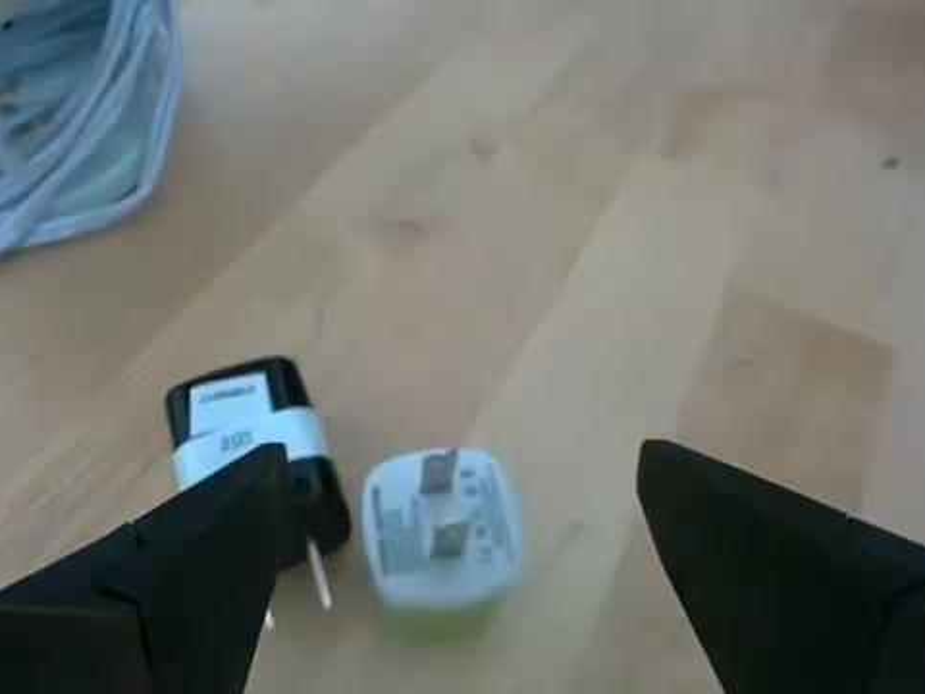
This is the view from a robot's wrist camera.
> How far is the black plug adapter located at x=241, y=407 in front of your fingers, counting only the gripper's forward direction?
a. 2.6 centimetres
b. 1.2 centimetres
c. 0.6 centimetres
a. 2.6 centimetres
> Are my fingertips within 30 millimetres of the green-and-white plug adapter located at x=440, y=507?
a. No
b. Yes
b. Yes
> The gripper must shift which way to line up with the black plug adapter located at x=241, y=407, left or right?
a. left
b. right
a. left
